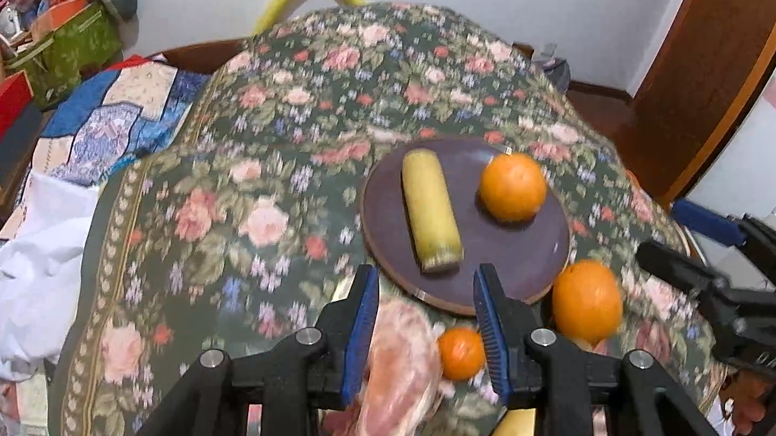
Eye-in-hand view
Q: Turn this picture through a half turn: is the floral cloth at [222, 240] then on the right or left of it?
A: right
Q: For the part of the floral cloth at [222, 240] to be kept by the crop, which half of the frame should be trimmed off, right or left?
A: right
